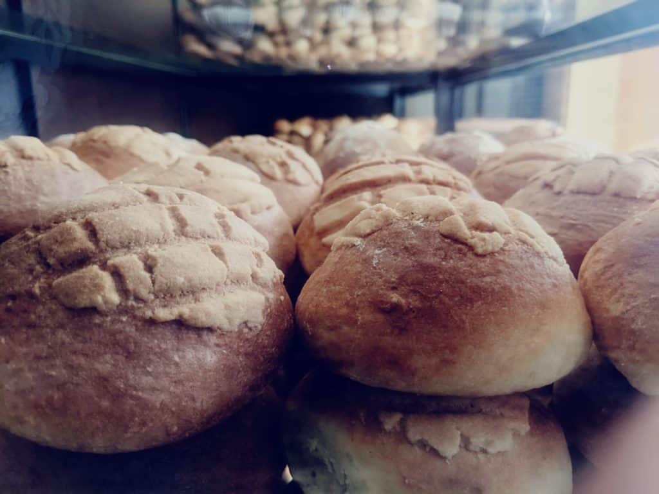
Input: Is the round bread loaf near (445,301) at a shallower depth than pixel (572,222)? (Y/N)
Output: Y
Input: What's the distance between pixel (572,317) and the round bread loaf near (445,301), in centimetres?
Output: 5.6 cm
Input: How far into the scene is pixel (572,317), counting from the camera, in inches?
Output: 12.5 in
